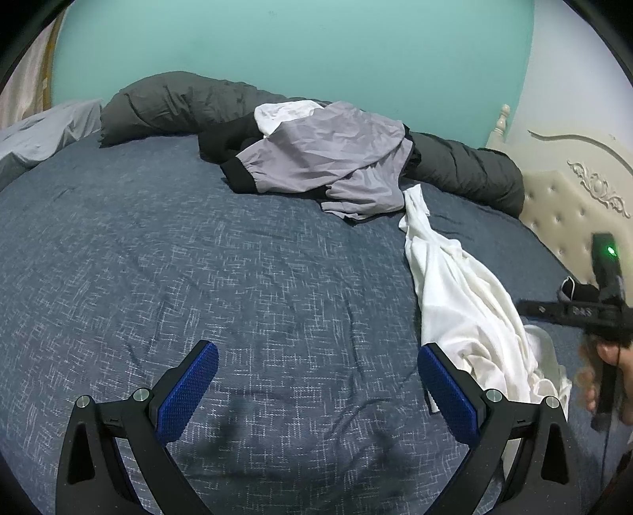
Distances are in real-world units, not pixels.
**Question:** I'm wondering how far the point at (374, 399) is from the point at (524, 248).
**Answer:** About 84.0cm, straight-line.

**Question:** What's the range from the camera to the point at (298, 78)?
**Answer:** It's roughly 83.1cm from the lens.

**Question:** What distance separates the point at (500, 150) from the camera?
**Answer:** Estimated at 96.9cm.

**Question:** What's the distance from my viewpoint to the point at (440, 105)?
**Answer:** 92.7cm, roughly.

